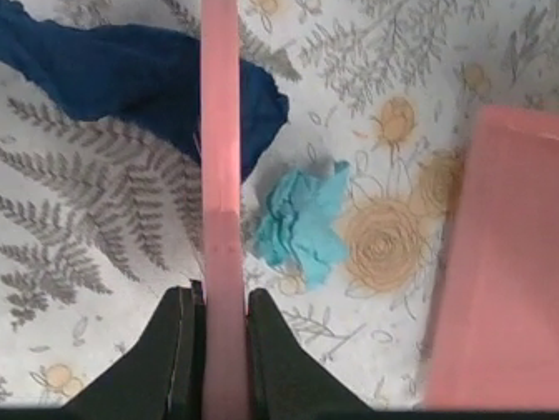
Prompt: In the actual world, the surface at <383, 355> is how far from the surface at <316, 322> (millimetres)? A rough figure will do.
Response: 39 mm

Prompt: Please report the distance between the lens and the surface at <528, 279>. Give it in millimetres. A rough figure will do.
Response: 334 mm

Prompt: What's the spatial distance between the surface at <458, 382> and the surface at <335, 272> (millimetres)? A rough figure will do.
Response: 82 mm

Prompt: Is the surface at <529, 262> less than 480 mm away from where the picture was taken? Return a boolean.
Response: True

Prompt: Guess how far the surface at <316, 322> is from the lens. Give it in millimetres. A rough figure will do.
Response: 327 mm

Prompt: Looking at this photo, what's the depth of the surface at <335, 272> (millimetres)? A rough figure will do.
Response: 326 mm

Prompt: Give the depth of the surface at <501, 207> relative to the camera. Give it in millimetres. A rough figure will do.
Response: 330 mm

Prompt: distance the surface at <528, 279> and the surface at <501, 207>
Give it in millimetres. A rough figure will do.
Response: 35 mm

